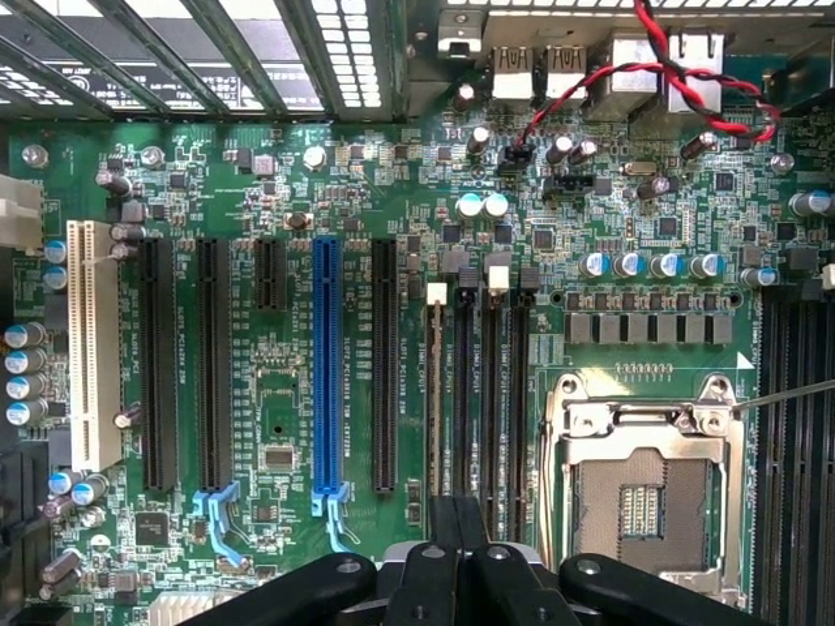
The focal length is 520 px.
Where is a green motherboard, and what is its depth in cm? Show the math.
Location: (448, 385)
Endpoints: (48, 374), (758, 354)
Span in the image = √((758 − 48)² + (374 − 354)²) = 710 px
Physical span ≈ 26.5 cm
Depth = focal length × physical span ÷ span in the image = 520 × 26.5 ÷ 710 = 19.4 cm
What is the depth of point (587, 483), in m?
0.190
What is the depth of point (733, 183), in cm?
18.9
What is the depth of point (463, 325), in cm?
18.7
